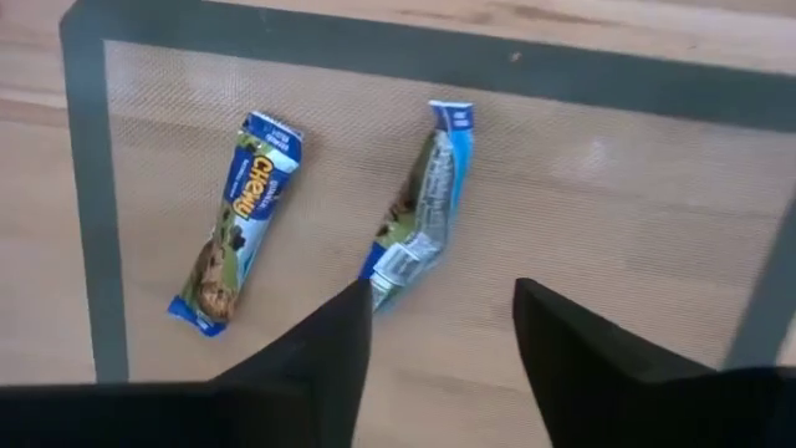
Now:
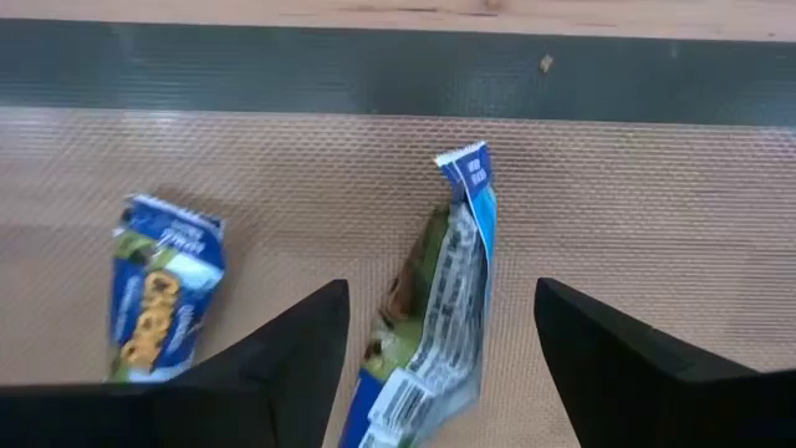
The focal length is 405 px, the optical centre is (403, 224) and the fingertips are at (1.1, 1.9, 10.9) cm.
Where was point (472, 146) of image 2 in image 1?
[461, 103]
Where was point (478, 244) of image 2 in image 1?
[451, 158]
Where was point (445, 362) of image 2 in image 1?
[427, 241]
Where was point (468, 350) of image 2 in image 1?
[441, 232]
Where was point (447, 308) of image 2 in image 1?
[430, 199]
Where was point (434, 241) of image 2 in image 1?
[426, 153]
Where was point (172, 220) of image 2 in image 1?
[272, 129]
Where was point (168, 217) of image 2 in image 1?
[271, 126]
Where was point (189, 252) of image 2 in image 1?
[280, 149]
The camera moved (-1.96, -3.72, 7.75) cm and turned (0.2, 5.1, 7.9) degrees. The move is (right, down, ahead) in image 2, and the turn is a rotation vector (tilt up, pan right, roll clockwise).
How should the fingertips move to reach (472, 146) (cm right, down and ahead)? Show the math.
Same point in image 1: (461, 103)
Lens distortion: small
With the camera's turn undone = (461, 103) rotated by (-0.2, -5.1, -7.9) degrees = (408, 101)
Parallax in x = 408 - 472 = -64 px
Pixels from centre = 408 - 403 = 5 px
Depth = (focal length * move right - pixels from centre * move ahead) / parallax = (405 * (-1.96) - 5 * 7.75) / (-64) = (-793.8 - 38.75) / (-64) = -832.55 / (-64) = 13.0 cm
Right of the camera = (x - centre x) * depth / focal length = (472 - 403) * 13.0 / 405 = 2.2 cm
Down from the camera = (y - centre y) * depth / focal length = (146 - 224) * 13.0 / 405 = -2.5 cm
From the fingertips = (right, down, depth) - fingertips = (2.2, -2.5, 13.0) - (1.1, 1.9, 10.9) = (1.1, -4.4, 2.1) cm
Is that point where the fingertips would close? no
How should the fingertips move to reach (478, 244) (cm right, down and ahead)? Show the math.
Same point in image 1: (451, 158)
Lens distortion: small
With the camera's turn undone = (451, 158) rotated by (-0.2, -5.1, -7.9) degrees = (405, 156)
Parallax in y = 156 - 244 = -88 px
Pixels from centre = 156 - 224 = -68 px
Depth = (focal length * move down - pixels from centre * move ahead) / parallax = (405 * (-3.72) - (-68) * 7.75) / (-88) = (-1506.6 - (-527)) / (-88) = -979.6 / (-88) = 11.1 cm
Right of the camera = (x - centre x) * depth / focal length = (478 - 403) * 11.1 / 405 = 2.1 cm
Down from the camera = (y - centre y) * depth / focal length = (244 - 224) * 11.1 / 405 = 0.5 cm
From the fingertips = (right, down, depth) - fingertips = (2.1, 0.5, 11.1) - (1.1, 1.9, 10.9) = (1.0, -1.4, 0.2) cm
Is that point where the fingertips would close? maybe
